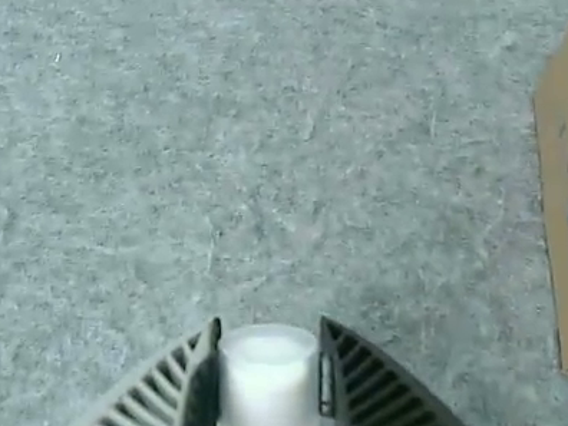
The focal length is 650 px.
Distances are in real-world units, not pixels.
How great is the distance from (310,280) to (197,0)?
18.0 centimetres

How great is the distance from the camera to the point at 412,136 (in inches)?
12.61

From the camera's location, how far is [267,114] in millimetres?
328

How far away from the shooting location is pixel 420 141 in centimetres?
31.9

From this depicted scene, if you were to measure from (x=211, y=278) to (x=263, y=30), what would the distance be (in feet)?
0.50

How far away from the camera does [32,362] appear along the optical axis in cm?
25.1

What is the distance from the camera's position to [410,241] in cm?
28.8

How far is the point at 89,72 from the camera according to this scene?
0.34 m

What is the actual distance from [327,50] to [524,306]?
6.62 inches

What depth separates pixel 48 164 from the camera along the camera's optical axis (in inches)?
11.94

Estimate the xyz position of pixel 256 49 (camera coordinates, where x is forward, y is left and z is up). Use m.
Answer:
(0.351, 0.015, 0.086)

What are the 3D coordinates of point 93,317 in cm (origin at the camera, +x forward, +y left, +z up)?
(26.1, 7.6, -4.2)

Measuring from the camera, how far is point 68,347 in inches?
9.99

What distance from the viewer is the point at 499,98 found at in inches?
13.13

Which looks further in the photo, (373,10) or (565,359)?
(373,10)

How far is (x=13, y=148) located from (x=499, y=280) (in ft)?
0.75

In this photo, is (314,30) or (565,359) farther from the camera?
(314,30)

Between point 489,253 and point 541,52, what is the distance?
0.434 ft

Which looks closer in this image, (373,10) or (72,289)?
(72,289)

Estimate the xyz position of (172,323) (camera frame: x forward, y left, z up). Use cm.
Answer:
(26.1, 4.5, -4.5)

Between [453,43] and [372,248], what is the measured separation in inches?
5.35
